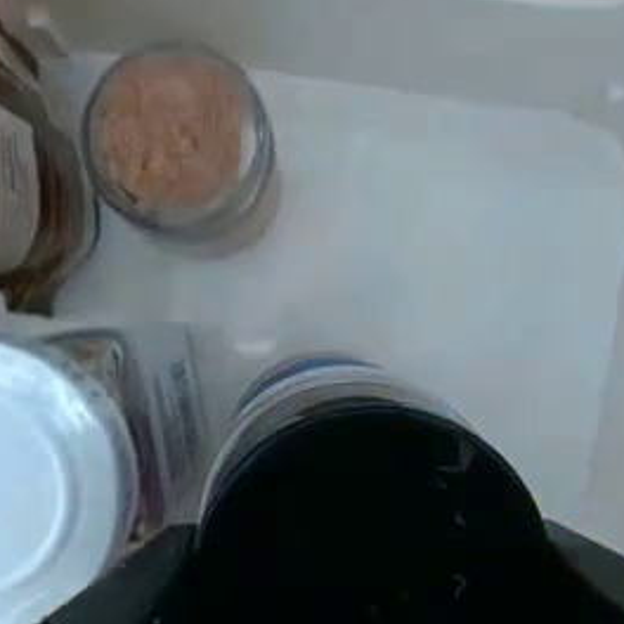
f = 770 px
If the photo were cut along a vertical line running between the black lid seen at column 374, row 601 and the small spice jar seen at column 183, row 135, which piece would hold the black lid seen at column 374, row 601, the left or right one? right
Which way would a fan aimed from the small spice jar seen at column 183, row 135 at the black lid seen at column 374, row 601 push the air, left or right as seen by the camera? right
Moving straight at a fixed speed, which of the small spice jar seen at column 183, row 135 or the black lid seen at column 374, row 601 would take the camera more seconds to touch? the small spice jar
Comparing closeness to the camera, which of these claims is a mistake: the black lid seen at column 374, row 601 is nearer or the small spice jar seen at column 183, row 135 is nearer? the small spice jar is nearer
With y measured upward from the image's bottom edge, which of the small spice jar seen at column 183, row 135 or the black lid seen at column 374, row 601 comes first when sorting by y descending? the small spice jar
